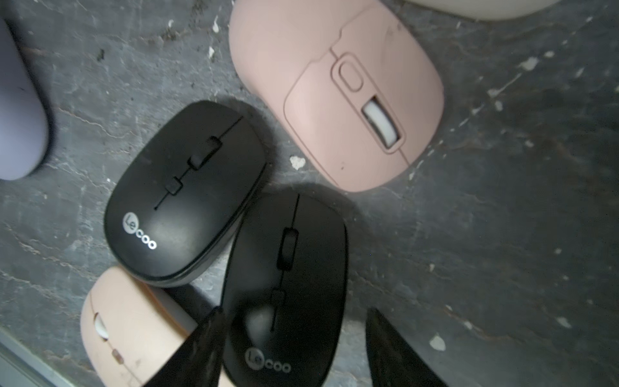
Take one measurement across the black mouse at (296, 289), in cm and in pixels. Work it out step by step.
True size ≈ 5.7 cm
Endpoints: (223, 284), (346, 293)
Size in pixels = √((346 - 223)² + (293 - 284)²) = 123 px
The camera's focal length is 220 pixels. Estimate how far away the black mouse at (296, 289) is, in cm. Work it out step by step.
Depth = focal length · true size / size in pixels = 220 · 5.7 / 123 = 10.2 cm
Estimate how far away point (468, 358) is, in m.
0.110
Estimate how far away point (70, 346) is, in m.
0.152
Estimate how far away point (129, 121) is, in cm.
13.3
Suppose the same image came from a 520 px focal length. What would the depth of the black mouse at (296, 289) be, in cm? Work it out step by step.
Depth = focal length · true size / size in pixels = 520 · 5.7 / 123 = 24.1 cm
